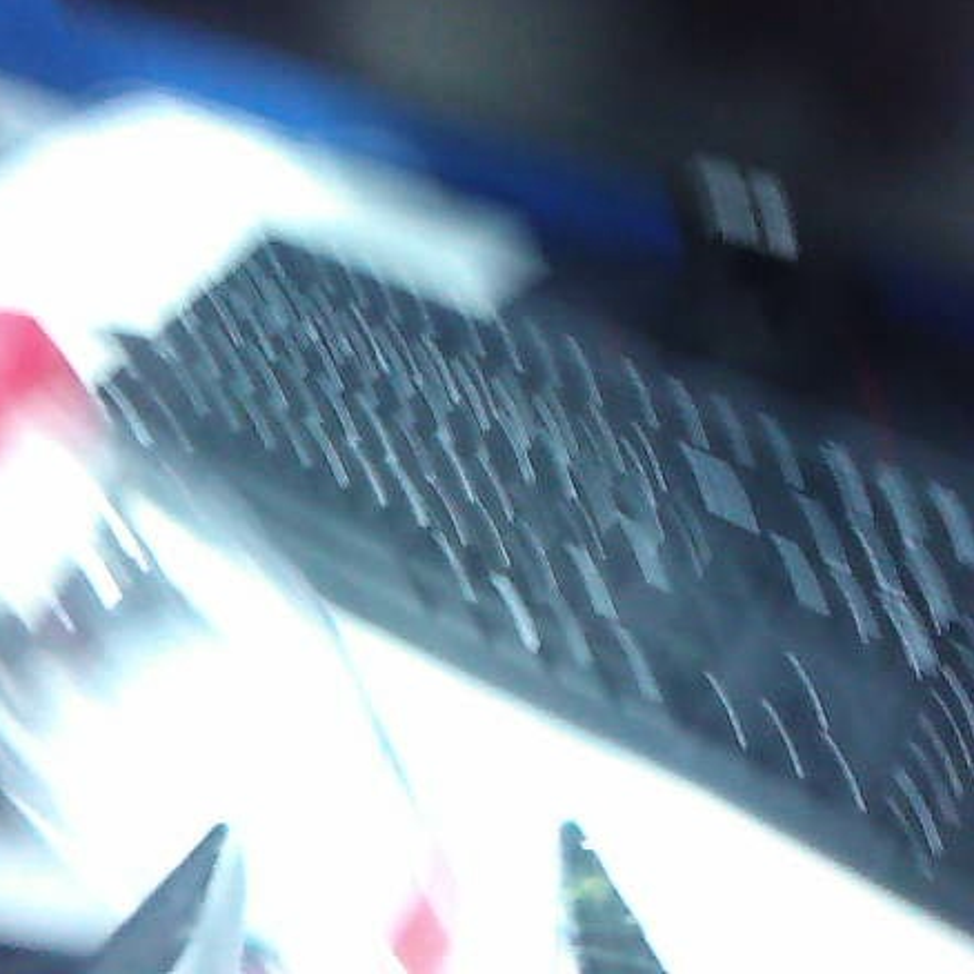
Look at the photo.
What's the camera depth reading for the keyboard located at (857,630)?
About 0.337 metres from the camera.

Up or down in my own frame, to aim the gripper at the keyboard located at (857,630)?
It's down.

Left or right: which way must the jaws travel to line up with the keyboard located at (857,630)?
Right.

